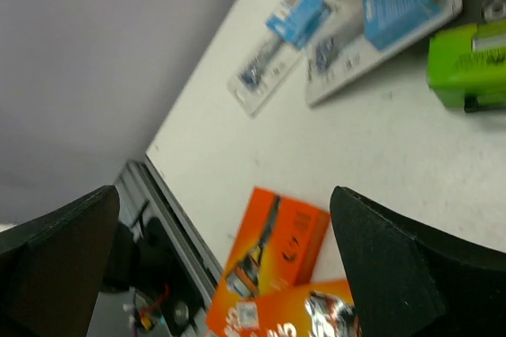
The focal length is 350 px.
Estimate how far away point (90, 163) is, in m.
0.725
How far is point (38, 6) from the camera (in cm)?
56.3
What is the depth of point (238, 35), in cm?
63.0
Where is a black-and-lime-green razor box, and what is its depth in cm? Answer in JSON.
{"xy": [470, 56], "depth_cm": 27.8}
